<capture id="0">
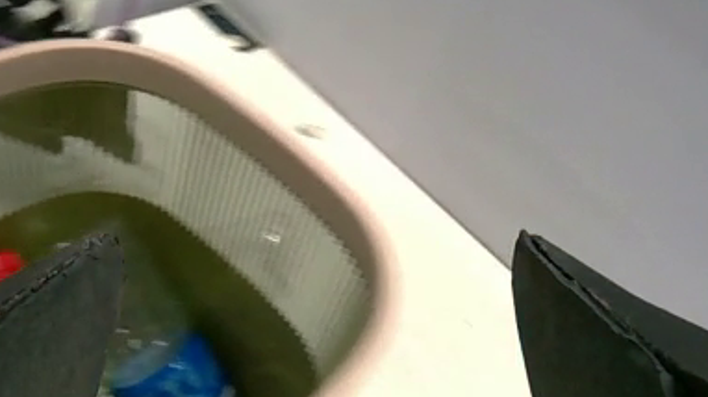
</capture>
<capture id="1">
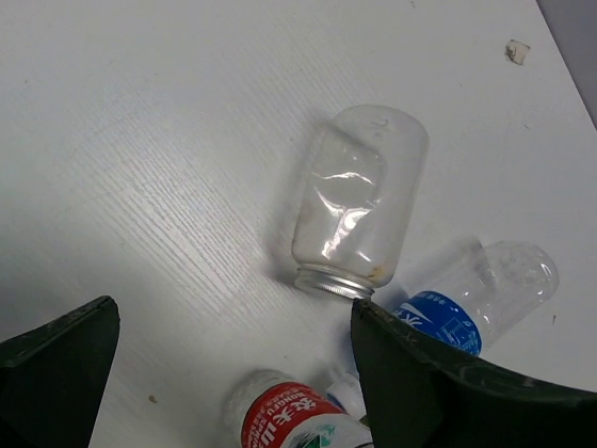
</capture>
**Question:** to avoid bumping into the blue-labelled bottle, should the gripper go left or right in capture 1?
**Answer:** left

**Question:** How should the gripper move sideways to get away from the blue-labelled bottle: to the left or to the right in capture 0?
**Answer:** right

